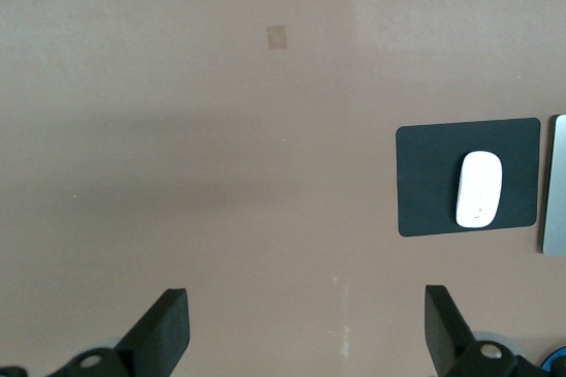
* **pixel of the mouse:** (479, 188)
